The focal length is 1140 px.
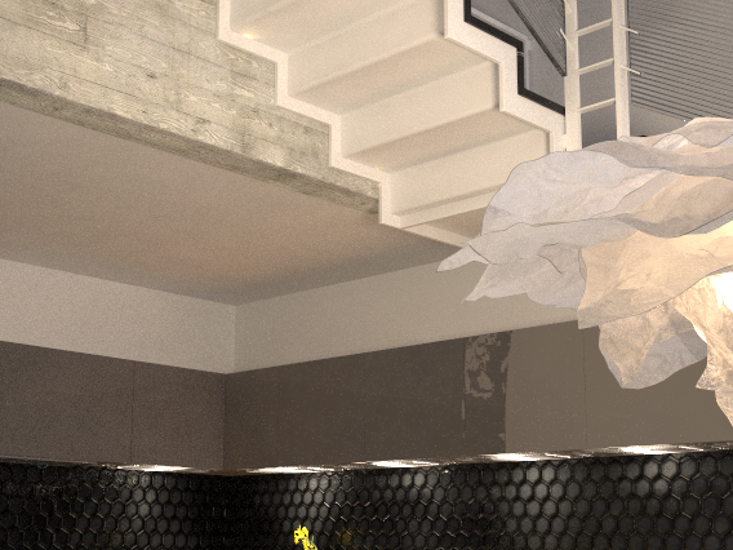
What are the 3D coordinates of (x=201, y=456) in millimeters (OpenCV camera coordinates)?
(-872, 962, 5982)

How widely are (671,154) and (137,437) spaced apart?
4.51m

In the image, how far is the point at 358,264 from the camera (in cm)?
582

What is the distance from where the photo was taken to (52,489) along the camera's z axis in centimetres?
566

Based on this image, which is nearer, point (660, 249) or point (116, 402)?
point (660, 249)

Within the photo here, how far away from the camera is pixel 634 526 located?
477cm

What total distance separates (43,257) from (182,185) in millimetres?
1448

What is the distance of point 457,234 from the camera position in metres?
5.04

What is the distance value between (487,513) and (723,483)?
45.0 inches

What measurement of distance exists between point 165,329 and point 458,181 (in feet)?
8.16

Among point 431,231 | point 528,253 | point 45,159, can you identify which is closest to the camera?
point 528,253

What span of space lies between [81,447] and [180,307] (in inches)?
50.0

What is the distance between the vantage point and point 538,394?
4797mm

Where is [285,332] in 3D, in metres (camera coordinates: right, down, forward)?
(-0.46, 0.33, 6.46)

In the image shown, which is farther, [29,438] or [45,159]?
[29,438]

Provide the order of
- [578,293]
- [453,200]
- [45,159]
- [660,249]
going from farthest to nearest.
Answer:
1. [453,200]
2. [45,159]
3. [578,293]
4. [660,249]

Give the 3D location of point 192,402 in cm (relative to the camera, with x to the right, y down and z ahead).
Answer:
(-92, 67, 600)

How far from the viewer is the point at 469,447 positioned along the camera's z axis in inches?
196

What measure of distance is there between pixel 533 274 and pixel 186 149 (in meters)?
2.38

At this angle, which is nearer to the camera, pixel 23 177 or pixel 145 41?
pixel 145 41

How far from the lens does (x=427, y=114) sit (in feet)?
14.0

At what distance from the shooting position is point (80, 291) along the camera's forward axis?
19.7ft

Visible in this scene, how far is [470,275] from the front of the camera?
5.62 meters
